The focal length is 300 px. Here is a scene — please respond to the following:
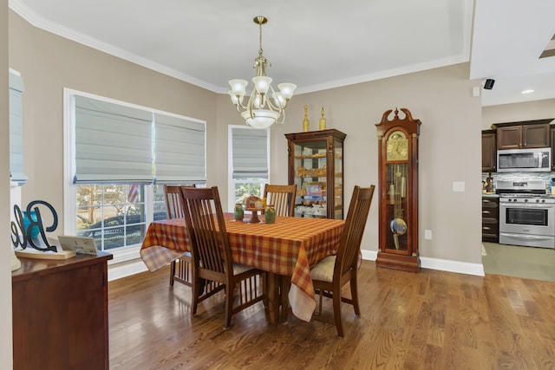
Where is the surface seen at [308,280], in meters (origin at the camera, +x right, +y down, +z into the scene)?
(0.19, 0.59, 1.85)

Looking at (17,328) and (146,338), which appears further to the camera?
(146,338)

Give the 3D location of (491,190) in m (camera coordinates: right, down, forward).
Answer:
(3.98, 0.10, 5.55)

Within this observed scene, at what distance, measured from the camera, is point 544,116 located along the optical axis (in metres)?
5.09

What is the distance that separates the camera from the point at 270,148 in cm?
488

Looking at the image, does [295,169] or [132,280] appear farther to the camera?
[295,169]

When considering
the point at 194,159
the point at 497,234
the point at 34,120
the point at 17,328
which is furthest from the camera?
the point at 497,234

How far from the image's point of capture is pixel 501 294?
289 cm

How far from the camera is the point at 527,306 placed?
8.56 ft

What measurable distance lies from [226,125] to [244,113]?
2.09 meters

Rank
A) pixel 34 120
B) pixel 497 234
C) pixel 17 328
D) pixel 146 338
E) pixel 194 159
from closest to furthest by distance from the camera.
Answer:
pixel 17 328 < pixel 146 338 < pixel 34 120 < pixel 194 159 < pixel 497 234

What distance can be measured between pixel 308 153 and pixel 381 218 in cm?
137

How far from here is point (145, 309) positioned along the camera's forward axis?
8.41 feet

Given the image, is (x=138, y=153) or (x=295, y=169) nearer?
(x=138, y=153)

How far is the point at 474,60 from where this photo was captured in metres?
3.02

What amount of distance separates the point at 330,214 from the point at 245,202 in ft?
5.70

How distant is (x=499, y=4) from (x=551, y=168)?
4.30m

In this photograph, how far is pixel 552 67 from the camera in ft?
10.6

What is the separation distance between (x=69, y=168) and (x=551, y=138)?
689 centimetres

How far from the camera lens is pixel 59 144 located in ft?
9.58

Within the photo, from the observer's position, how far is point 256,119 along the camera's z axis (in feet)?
8.79

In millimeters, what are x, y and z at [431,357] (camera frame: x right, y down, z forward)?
(970, 1088, 1877)

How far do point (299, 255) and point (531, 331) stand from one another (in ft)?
6.12
